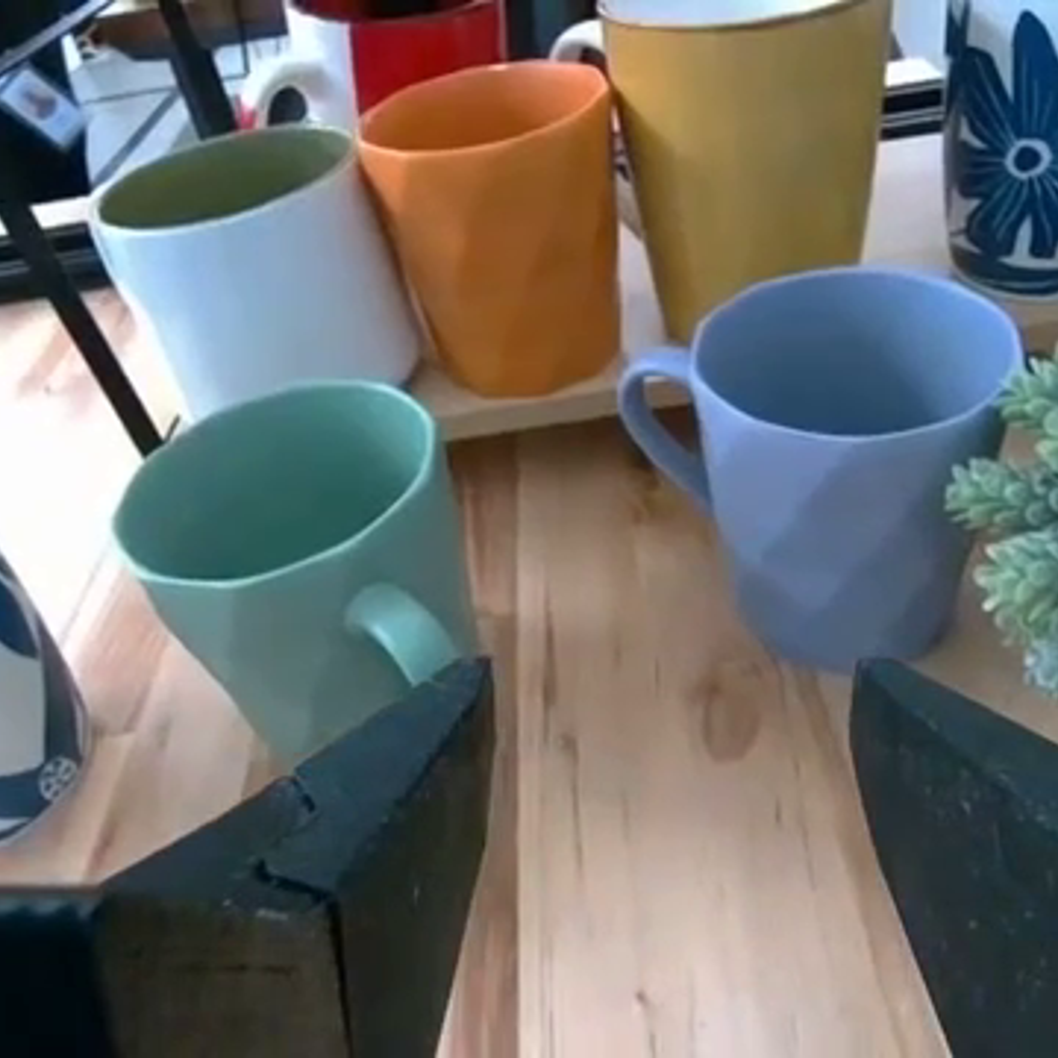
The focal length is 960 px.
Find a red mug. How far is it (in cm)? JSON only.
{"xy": [321, 69], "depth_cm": 37.9}
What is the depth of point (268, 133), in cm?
36.6
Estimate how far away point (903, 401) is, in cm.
30.0
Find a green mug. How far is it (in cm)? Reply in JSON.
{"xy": [289, 527], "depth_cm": 30.1}
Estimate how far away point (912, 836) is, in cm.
9.0
